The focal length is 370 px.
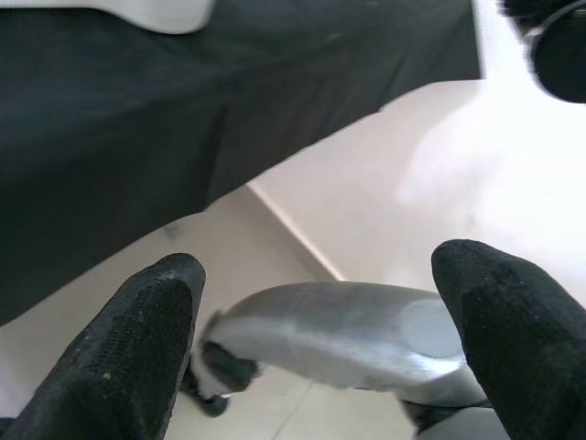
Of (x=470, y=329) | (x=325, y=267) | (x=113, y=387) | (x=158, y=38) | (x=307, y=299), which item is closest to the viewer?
(x=113, y=387)

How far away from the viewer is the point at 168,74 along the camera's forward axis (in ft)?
0.75

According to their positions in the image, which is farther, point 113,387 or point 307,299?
point 307,299

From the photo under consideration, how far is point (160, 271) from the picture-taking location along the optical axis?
84 millimetres

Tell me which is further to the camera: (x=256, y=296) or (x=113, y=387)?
(x=256, y=296)

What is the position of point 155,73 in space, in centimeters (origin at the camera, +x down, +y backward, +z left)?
(-8.8, -22.4, 8.4)

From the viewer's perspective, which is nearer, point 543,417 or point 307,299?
point 543,417

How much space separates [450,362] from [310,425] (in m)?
0.78

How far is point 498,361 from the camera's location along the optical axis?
73 millimetres

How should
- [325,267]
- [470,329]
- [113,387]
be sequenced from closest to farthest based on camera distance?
1. [113,387]
2. [470,329]
3. [325,267]

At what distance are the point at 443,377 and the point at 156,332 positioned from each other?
0.25 meters

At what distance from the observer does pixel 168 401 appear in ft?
0.24

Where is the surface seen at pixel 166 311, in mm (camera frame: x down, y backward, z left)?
(19, -76, 26)

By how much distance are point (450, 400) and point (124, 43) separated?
1.050 feet

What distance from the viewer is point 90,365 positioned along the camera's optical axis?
61mm

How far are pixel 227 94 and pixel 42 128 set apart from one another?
5.06 inches

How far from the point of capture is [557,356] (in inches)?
2.36

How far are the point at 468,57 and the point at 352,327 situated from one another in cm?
49.6

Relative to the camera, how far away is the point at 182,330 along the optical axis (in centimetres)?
8.0

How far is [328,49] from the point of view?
0.34m

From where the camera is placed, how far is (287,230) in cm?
106.4

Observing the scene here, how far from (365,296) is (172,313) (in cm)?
27.5

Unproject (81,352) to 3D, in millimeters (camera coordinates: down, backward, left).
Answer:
(23, -64, 37)
